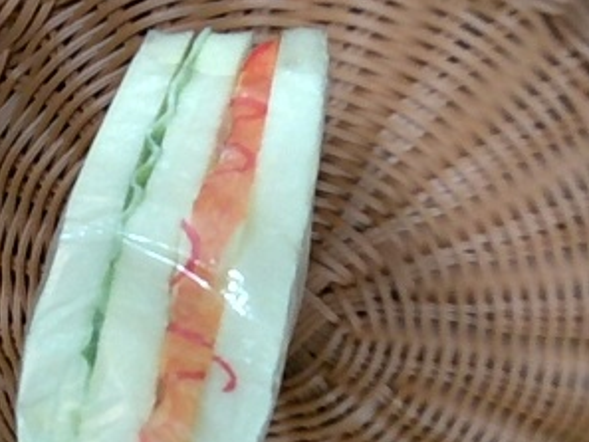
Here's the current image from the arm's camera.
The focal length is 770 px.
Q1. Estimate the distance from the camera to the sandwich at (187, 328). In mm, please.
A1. Roughly 147mm from the viewpoint.

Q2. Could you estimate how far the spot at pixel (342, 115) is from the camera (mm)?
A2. Maybe 223mm.

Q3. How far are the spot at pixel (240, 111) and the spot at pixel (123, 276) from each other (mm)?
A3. About 49mm.

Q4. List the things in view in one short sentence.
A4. A sandwich in clear plastic wrap and a brown wicker basket are in view.

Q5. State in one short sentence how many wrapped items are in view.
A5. There is one wrapped item in view.

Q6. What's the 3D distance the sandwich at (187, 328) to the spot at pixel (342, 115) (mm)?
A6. Straight line: 97mm.

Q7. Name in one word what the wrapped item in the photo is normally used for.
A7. Eating

